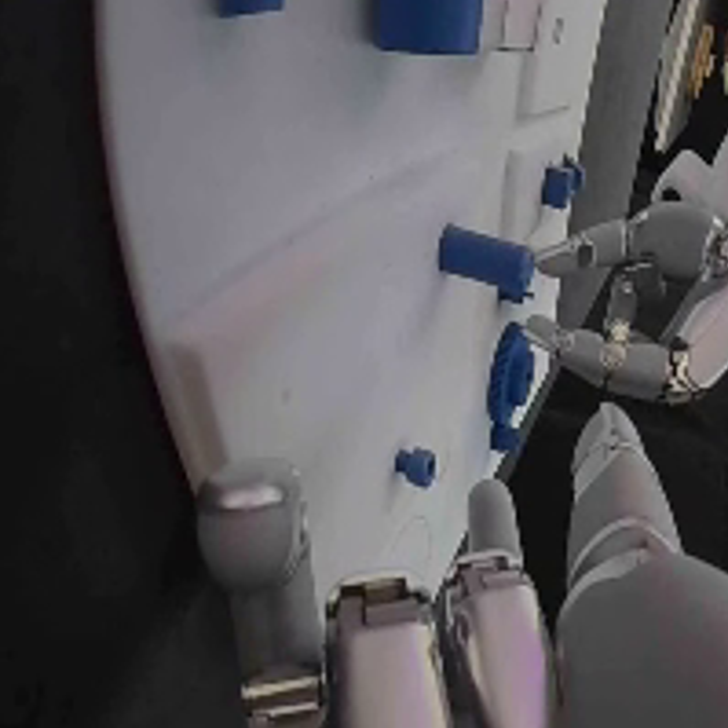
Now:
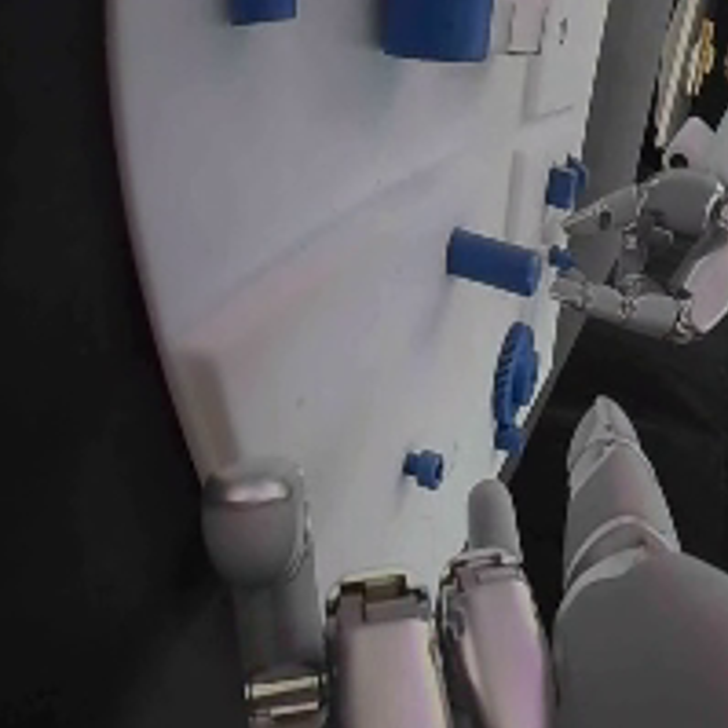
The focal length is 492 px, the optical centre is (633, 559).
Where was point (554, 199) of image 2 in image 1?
[550, 199]
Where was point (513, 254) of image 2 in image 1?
[508, 250]
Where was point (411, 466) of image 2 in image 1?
[402, 463]
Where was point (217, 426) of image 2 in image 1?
[203, 418]
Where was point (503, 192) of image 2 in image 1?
[497, 189]
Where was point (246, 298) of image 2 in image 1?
[234, 290]
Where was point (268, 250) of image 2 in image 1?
[257, 243]
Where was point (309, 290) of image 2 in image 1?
[297, 284]
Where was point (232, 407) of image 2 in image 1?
[217, 400]
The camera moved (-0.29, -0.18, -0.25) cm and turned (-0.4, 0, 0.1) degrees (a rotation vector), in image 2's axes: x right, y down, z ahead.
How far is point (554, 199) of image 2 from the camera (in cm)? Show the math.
Match in image 1: (550, 199)
Lens distortion: too large to triangulate
Depth by eye ≈ 29.2 cm
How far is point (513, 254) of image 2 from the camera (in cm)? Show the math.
Match in image 1: (508, 250)
Lens distortion: too large to triangulate
Depth by eye ≈ 17.5 cm
